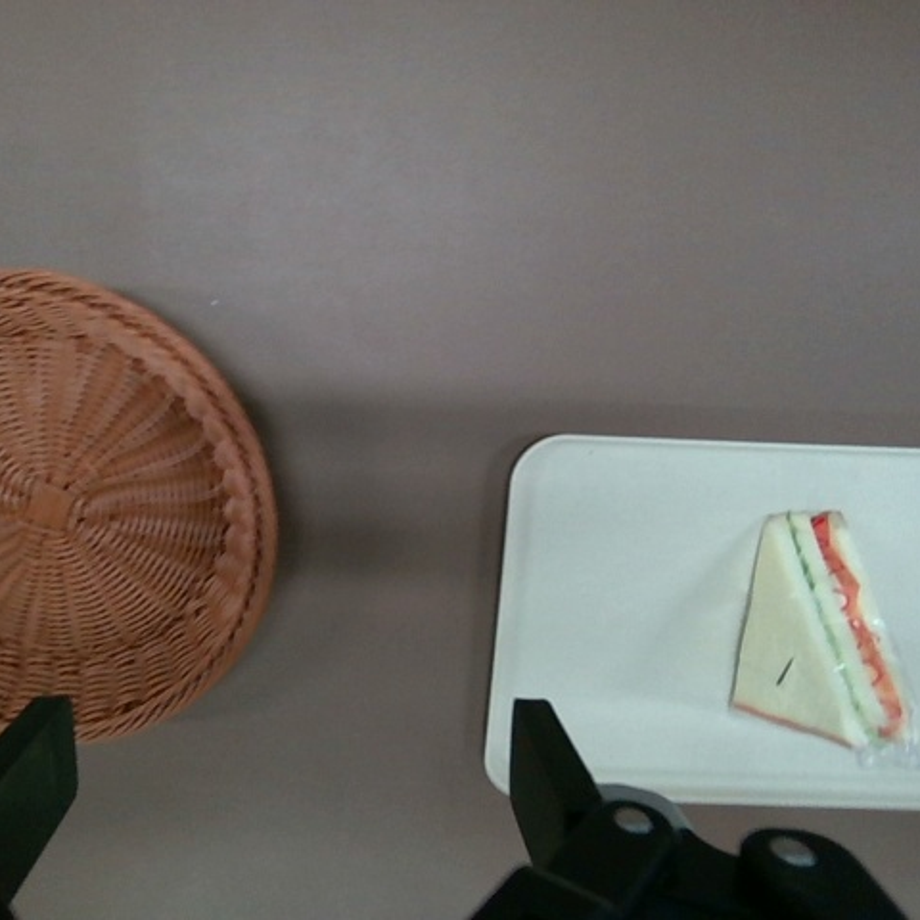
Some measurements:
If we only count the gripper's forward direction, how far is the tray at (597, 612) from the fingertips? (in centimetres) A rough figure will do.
33 centimetres
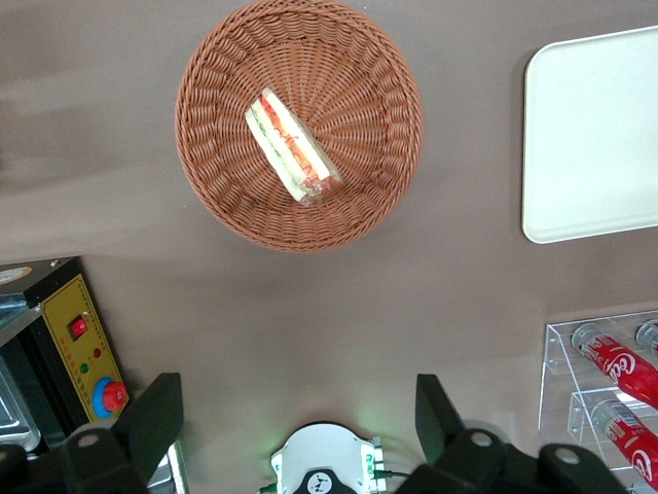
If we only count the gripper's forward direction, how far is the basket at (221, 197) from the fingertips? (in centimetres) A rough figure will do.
36 centimetres
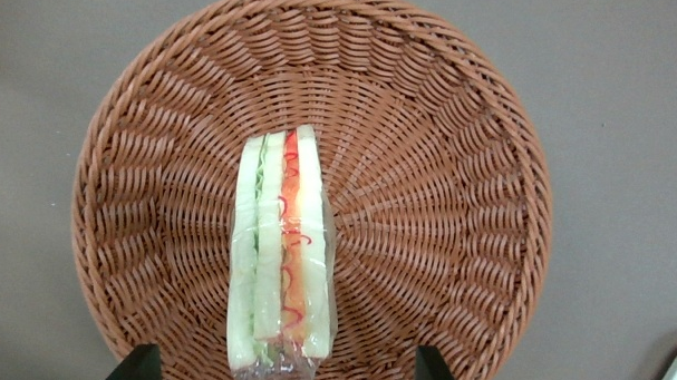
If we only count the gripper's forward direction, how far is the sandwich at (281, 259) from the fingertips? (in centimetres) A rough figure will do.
6 centimetres
